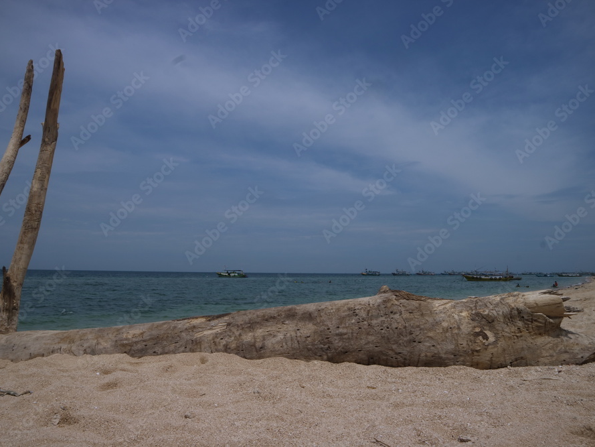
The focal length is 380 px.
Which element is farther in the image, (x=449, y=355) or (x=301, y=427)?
(x=449, y=355)

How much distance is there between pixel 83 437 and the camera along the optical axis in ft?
9.35

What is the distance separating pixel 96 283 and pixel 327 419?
4672cm

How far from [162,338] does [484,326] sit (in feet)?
14.4

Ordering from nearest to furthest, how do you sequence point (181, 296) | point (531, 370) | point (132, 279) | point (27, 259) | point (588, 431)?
1. point (588, 431)
2. point (531, 370)
3. point (27, 259)
4. point (181, 296)
5. point (132, 279)

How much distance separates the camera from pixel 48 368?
15.4ft

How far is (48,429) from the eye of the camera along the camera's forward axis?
116 inches

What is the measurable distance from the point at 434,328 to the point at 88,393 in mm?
4112

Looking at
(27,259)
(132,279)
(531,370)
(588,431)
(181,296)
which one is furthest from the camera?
(132,279)

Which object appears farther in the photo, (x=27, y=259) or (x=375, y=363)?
(x=27, y=259)

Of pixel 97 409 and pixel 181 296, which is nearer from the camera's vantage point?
pixel 97 409

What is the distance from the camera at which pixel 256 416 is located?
10.7 ft

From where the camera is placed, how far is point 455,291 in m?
33.6

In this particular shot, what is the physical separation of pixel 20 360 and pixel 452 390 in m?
5.61

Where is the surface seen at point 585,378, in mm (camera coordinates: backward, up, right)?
(-4088, -1633, 3022)

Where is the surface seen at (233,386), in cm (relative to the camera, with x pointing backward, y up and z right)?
(-405, -175, -68)

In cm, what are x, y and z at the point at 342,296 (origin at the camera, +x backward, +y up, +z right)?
(-2971, -570, 347)

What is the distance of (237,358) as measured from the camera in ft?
16.7

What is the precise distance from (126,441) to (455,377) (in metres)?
3.47

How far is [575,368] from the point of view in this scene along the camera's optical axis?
4.53 meters

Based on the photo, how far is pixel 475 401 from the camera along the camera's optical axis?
3.59 m

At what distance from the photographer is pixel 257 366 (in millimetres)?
4840

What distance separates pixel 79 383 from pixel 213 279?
67.0 meters
